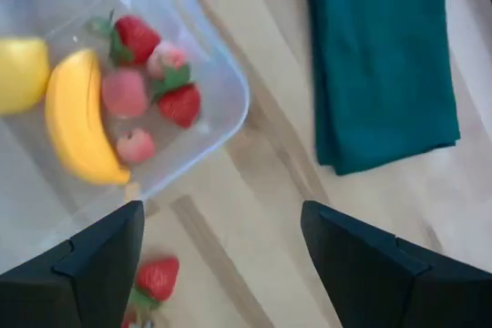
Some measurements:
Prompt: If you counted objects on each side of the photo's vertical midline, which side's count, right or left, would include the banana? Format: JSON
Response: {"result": "left"}

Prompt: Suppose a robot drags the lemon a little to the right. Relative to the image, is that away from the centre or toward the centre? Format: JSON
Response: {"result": "toward the centre"}

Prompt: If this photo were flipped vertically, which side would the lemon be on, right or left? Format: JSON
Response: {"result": "left"}

